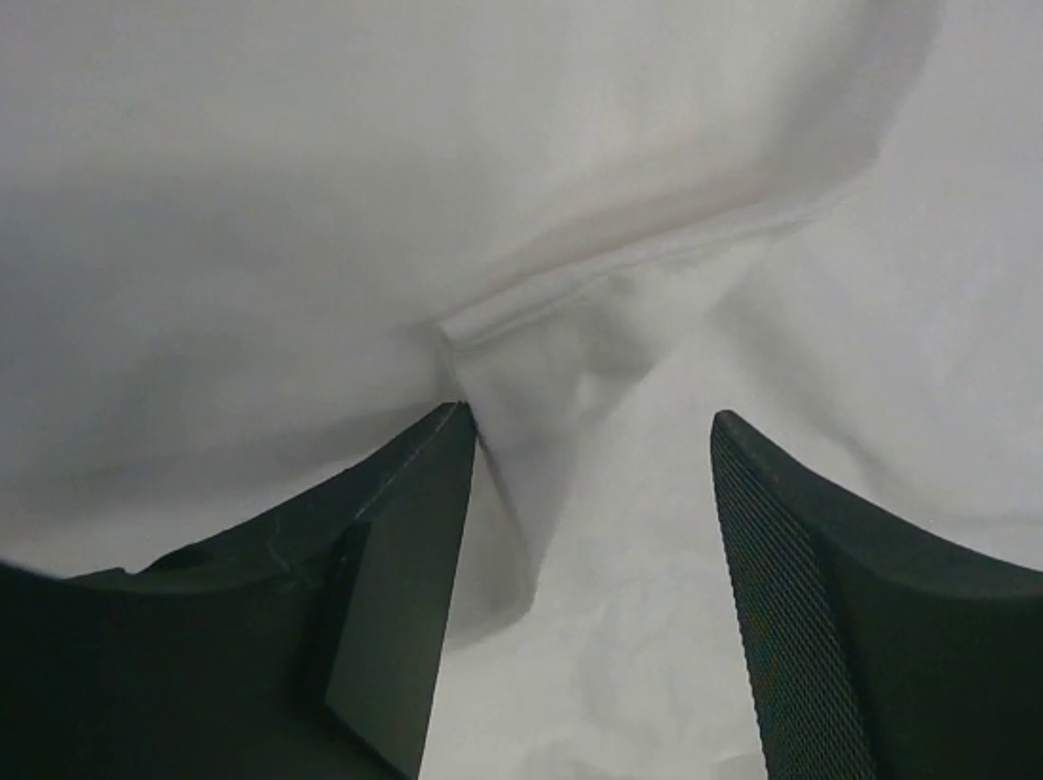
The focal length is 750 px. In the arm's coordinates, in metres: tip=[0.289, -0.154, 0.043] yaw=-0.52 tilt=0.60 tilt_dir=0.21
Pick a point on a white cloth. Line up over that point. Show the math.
White cloth: pixel (833, 154)
Going straight down, the gripper lands at: (536, 363)
Error right in the picture ≈ 0.076 m
Error up in the picture ≈ 0.040 m
Picture right, in the arm's axes = (cos(yaw), sin(yaw)) = (cos(-0.52), sin(-0.52)) = (0.868, -0.497)
Picture up, in the arm's axes = (-sin(yaw), cos(yaw)) = (0.497, 0.868)
Move = error right · picture right + error up · picture up = 0.076 · (0.868, -0.497) + 0.040 · (0.497, 0.868) = (0.086, -0.003) m
New position = tip + move = (0.289, -0.154) + (0.086, -0.003) = (0.375, -0.157) m
Length of the move = √(0.086² + (-0.003)²) = 0.086 m
Already lined up (within 0.02 m)? 0.086 ≥ 0.02, so no
